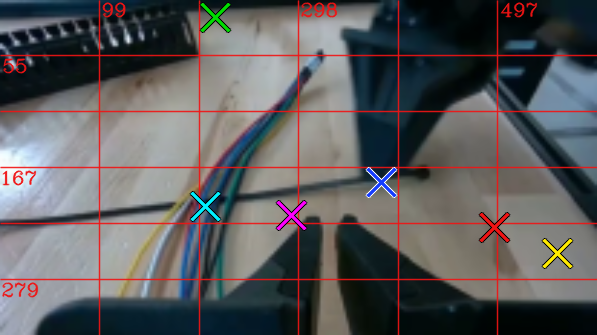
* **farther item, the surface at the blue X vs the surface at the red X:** The surface at the blue X.
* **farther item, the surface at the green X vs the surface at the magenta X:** The surface at the green X.
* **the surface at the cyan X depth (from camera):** 20.0 centimetres.
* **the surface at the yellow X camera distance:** 16.7 centimetres.
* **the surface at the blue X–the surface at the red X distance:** 6.7 centimetres.
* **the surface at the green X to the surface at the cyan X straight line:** 35.6 centimetres.
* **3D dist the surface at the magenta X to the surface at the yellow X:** 14.2 centimetres.
